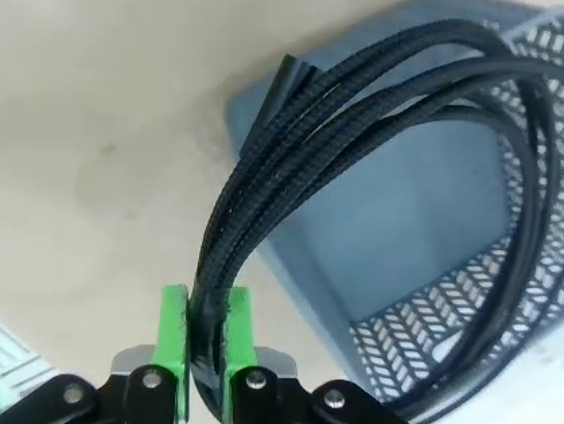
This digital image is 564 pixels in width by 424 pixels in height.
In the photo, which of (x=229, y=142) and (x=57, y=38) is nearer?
(x=57, y=38)

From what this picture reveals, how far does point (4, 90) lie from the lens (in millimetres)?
285

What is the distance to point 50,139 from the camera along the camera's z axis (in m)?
0.31

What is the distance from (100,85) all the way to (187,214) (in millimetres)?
123

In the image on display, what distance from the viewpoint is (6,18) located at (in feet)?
0.85

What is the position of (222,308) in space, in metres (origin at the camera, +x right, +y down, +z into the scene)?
(-0.016, 0.027, 0.132)

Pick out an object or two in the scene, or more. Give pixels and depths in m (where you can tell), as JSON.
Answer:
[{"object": "coiled black braided cable", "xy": [260, 183]}, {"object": "grey perforated plastic basket", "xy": [408, 218], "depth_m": 0.435}]

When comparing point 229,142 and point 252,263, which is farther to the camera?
point 252,263

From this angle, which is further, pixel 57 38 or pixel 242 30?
pixel 242 30

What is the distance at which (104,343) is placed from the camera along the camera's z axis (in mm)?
429

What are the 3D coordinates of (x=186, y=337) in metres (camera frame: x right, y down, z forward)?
(-0.025, 0.033, 0.125)

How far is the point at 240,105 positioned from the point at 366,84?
0.718ft

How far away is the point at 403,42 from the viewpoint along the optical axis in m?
0.11

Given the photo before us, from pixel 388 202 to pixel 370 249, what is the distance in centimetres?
5.0

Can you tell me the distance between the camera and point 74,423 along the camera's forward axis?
0.09 meters

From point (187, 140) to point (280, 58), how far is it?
0.09 m

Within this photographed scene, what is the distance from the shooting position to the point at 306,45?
32.7 centimetres

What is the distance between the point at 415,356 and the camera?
443 mm
